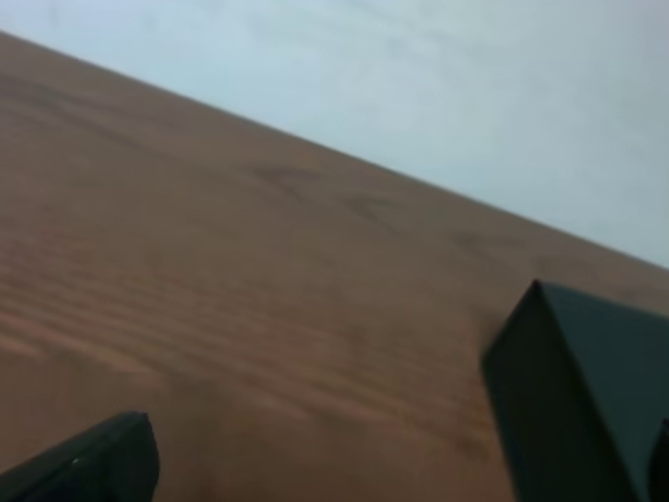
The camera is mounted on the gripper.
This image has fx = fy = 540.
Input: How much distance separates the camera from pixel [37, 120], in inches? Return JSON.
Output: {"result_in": 17.4}
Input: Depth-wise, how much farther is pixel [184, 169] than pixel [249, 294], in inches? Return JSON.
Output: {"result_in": 3.7}
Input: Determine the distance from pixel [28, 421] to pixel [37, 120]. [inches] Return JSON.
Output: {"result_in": 10.9}
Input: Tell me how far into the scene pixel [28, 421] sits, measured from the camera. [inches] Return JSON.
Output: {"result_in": 9.8}
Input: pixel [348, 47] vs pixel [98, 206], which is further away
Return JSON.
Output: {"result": "pixel [348, 47]"}
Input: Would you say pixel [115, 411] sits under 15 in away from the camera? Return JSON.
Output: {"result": true}
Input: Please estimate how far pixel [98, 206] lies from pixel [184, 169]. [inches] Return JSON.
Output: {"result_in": 3.5}
